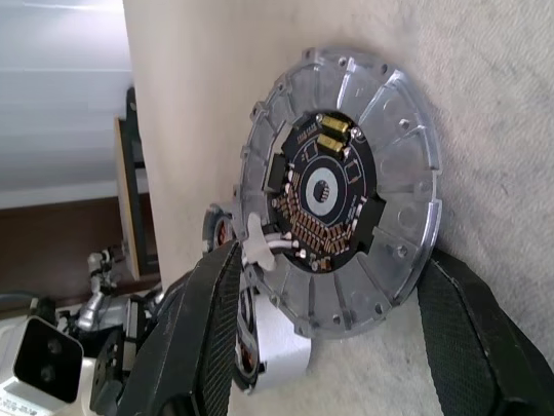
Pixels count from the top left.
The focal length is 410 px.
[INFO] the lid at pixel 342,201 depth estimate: 12.3 cm
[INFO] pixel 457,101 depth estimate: 9.7 cm
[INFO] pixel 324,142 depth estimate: 12.9 cm
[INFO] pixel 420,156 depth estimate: 9.6 cm
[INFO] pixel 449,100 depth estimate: 9.8 cm
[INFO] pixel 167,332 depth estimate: 7.2 cm
